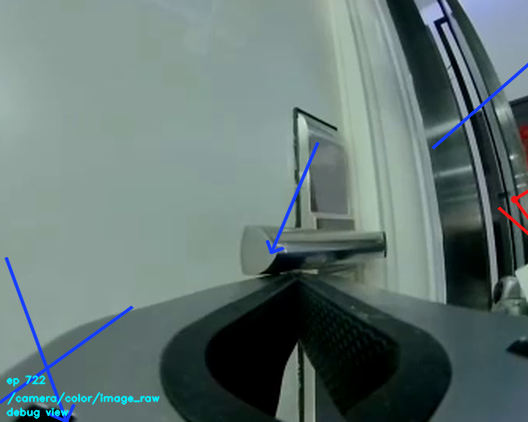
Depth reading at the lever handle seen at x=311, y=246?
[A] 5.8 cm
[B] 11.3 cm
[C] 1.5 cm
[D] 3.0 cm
B
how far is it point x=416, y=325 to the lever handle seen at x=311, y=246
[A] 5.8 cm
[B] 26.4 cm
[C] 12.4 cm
A
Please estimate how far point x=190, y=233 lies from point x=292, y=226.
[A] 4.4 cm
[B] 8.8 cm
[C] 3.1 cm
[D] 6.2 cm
B
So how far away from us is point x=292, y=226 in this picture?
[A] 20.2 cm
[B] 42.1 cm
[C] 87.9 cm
A
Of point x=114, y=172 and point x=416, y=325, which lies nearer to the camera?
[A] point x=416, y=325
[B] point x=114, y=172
A
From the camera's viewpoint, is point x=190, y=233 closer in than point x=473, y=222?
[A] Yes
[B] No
A
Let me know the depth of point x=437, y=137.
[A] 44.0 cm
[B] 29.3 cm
A
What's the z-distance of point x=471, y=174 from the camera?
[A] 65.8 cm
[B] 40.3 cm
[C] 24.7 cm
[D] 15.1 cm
B
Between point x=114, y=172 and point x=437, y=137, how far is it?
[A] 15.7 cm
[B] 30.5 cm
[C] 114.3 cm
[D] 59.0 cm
D
